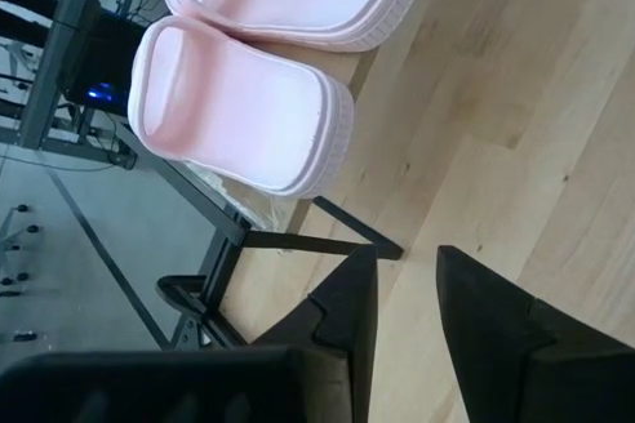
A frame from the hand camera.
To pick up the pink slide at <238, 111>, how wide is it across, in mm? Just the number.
82
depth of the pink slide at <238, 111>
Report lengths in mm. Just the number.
267
